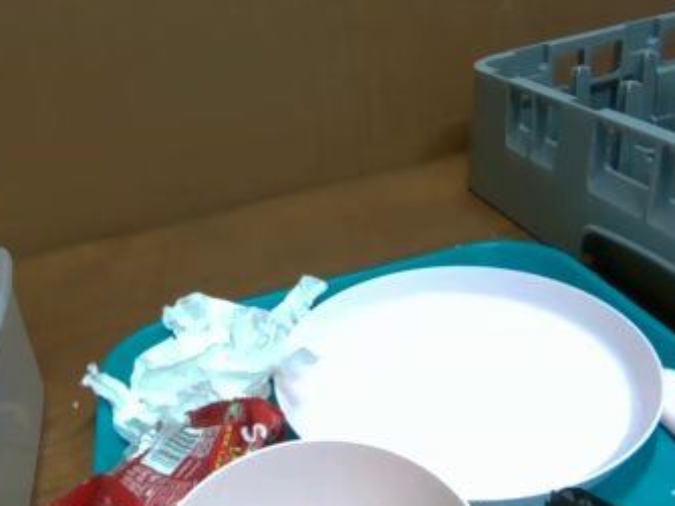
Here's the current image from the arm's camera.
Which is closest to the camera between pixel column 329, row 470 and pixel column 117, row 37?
Pixel column 329, row 470
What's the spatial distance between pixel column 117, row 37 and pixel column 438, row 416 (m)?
0.393 m
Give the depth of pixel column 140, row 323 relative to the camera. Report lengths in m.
0.449 m
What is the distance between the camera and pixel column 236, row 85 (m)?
0.568 m
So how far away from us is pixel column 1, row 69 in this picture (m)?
0.504 m
